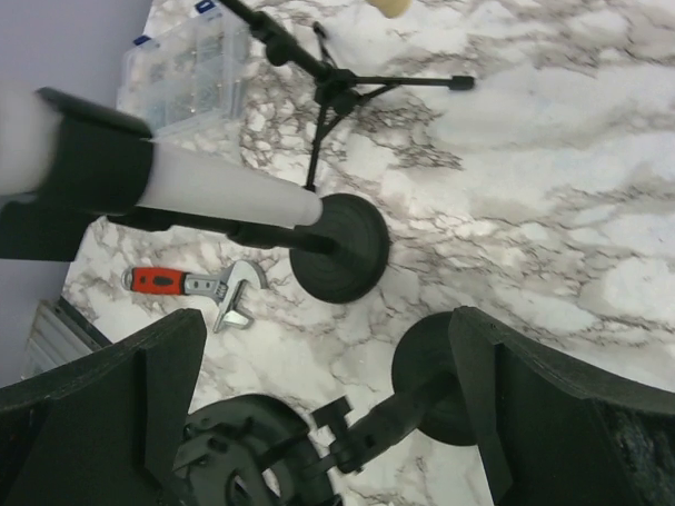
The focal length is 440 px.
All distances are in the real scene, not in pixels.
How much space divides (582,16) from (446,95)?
0.119 m

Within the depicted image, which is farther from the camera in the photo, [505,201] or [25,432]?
[505,201]

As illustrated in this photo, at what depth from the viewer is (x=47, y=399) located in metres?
0.075

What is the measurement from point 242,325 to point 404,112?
28.2 centimetres

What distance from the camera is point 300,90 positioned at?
0.489 metres

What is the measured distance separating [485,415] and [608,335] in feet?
0.849

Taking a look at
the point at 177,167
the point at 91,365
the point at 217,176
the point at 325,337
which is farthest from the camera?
the point at 325,337

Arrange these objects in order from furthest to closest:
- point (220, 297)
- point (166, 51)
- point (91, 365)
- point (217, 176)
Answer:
point (166, 51) > point (220, 297) > point (217, 176) > point (91, 365)

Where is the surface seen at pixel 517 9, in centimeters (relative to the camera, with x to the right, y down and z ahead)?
(15.5, -21.0, 37.3)

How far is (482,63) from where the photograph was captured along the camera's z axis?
1.264ft

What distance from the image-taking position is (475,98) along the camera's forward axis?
1.263ft

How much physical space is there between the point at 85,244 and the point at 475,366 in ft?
2.348

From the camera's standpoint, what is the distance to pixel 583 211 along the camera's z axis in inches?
13.05

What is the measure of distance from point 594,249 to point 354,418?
0.843 ft

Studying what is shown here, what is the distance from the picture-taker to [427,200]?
398mm

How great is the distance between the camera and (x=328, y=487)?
204mm

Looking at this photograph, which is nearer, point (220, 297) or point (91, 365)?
point (91, 365)

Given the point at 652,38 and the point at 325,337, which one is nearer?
the point at 652,38

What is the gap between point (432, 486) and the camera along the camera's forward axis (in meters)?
0.370

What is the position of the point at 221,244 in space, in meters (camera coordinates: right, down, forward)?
(-0.139, -0.011, 0.530)

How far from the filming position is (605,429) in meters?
0.061

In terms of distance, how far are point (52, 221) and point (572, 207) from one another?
0.344 meters

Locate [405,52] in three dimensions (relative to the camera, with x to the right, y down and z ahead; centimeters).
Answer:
(6.6, -19.5, 42.6)
